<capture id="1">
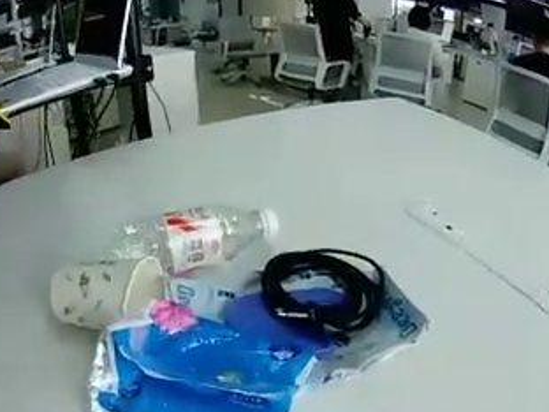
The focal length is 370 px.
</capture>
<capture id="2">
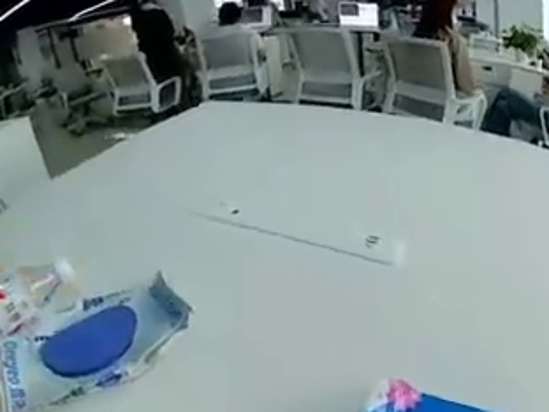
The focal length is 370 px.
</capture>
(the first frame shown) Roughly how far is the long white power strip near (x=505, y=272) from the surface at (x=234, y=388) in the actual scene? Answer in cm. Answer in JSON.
{"answer_cm": 36.4}

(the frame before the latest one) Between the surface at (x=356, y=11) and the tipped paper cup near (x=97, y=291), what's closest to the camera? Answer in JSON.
{"answer": "tipped paper cup near (x=97, y=291)"}

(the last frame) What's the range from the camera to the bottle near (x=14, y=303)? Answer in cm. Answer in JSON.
{"answer_cm": 33.0}

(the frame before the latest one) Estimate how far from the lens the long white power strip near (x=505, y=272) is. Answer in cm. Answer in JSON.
{"answer_cm": 38.9}

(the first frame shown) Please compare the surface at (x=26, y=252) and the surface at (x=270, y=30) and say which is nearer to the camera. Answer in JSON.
{"answer": "surface at (x=26, y=252)"}

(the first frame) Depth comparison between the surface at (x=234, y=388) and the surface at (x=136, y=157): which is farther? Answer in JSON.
{"answer": "surface at (x=136, y=157)"}

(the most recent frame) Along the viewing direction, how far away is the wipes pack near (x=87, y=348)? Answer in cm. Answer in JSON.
{"answer_cm": 31.0}

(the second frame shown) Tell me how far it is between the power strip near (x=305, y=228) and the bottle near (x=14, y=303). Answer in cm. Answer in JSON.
{"answer_cm": 37.2}

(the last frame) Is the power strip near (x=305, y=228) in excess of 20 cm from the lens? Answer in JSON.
{"answer": true}

